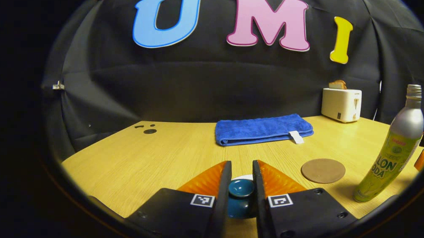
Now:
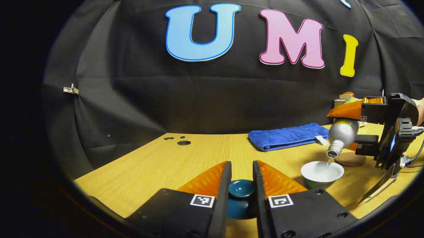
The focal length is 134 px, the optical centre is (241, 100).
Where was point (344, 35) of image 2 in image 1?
[336, 17]
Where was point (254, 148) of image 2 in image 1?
[215, 141]
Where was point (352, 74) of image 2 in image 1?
[345, 61]
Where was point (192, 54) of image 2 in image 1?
[155, 40]
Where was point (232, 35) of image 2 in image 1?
[197, 17]
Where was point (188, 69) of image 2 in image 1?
[153, 55]
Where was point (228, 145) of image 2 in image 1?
[190, 136]
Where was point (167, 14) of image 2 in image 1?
[136, 5]
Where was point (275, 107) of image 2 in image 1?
[248, 94]
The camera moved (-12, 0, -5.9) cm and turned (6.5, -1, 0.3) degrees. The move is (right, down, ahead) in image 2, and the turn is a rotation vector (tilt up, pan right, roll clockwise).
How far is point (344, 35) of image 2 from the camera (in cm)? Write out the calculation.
Match in image 1: (336, 17)
Lens distortion: too large to triangulate
Estimated depth ≈ 53.6 cm
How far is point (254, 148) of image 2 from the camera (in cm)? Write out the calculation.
Match in image 1: (215, 141)
Lens distortion: too large to triangulate
Estimated depth ≈ 43.4 cm
